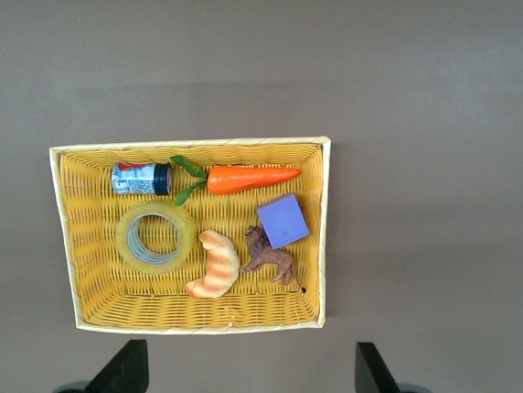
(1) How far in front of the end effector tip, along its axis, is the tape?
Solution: ~37.8 cm.
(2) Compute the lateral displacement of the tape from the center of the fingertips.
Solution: Left 17.8 cm.
